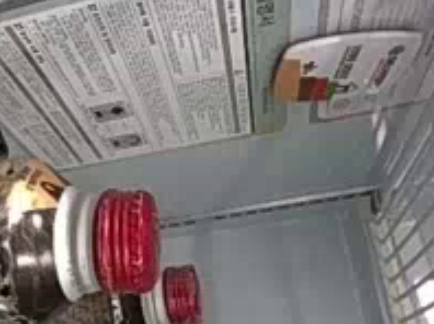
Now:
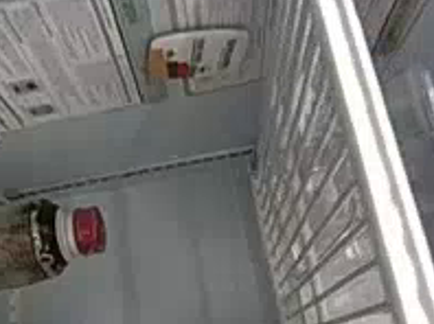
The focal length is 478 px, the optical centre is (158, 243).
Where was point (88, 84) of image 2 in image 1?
[190, 108]
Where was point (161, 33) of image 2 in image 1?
[301, 39]
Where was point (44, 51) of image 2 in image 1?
[141, 64]
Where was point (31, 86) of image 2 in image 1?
[118, 110]
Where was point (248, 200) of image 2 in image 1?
[366, 250]
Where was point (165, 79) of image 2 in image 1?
[291, 102]
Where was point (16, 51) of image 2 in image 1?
[104, 63]
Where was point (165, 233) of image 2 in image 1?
[260, 288]
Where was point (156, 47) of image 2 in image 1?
[292, 57]
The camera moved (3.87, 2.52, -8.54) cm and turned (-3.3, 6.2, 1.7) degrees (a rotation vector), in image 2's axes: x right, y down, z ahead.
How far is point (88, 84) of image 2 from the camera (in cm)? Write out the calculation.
Same point in image 1: (190, 108)
Lens distortion: small
With the camera's turn undone = (190, 108) rotated by (3.3, -6.2, -1.7) degrees = (134, 78)
Disparity in x = 134 − 88 = 46 px
Pixels from centre = 134 − 158 = -24 px
Depth = (focal length × move right − pixels from centre × move ahead) / disparity = (478 × 3.87 − (-24) × (-8.54)) / 46 = (1849.86 − 204.96) / 46 = 1644.9 / 46 = 35.8 cm
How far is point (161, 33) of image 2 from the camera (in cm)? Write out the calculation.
Same point in image 1: (301, 39)
Lens distortion: small
With the camera's turn undone = (301, 39) rotated by (3.3, -6.2, -1.7) degrees = (243, 8)
Disparity in x = 243 − 161 = 82 px
Pixels from centre = 243 − 158 = 85 px
Depth = (focal length × move right − pixels from centre × move ahead) / disparity = (478 × 3.87 − 85 × (-8.54)) / 82 = (1849.86 − (-725.9)) / 82 = 2575.76 / 82 = 31.4 cm
